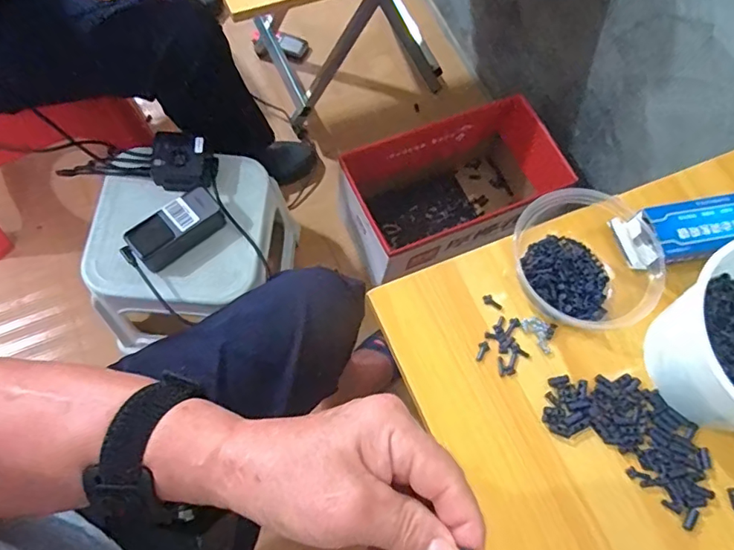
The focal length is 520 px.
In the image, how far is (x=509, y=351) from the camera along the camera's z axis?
0.488 meters

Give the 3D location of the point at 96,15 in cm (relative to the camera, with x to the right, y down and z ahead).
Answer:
(-37.4, -35.9, 71.5)

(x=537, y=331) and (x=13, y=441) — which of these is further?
(x=537, y=331)

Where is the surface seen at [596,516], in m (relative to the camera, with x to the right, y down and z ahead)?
(0.196, 0.206, 0.442)

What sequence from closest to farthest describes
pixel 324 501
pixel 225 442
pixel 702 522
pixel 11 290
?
pixel 324 501 → pixel 225 442 → pixel 702 522 → pixel 11 290

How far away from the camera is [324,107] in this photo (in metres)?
1.197

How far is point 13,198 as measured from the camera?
107.5 centimetres

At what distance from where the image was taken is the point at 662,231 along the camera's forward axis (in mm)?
511

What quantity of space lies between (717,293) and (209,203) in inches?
24.73

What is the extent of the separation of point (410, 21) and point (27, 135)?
2.640 feet

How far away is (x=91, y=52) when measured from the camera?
0.756 metres

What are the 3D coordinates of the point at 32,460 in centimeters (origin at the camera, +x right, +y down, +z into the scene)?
(-16.3, 9.1, 25.3)

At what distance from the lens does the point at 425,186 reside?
3.574 feet

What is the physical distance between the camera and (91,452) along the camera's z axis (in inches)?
10.00

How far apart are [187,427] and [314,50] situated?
120.2cm

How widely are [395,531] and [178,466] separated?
0.345 ft

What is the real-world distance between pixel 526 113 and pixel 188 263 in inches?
27.16

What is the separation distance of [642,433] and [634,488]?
0.048 meters

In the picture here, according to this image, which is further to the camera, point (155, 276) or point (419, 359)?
point (155, 276)

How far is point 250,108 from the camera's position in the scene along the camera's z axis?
0.923m

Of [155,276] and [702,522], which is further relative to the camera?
[155,276]

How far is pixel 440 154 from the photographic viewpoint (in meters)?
1.042

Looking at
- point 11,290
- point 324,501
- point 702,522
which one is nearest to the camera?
point 324,501
